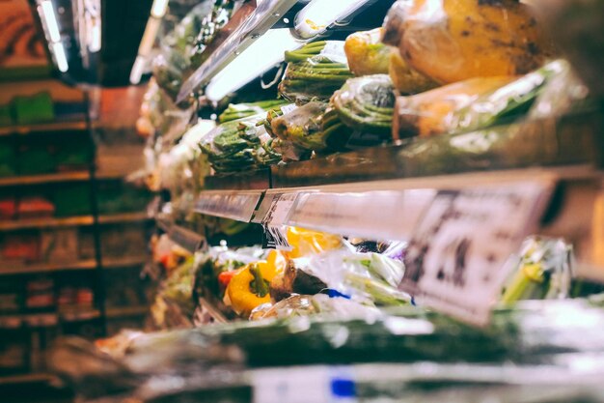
Can the hand, opened 0.2 m, get around the green onion bundle near (239, 148)? Answer yes or no.
=> Yes
Estimate how far from the lens the white price tag near (471, 247) is. Answer in m.
=> 1.04
Please give distance of the green onion bundle near (239, 148) from the white price tag near (471, 247). Answer in m.
=> 1.22
The length of the white price tag near (471, 247) is what (m)?
=> 0.17
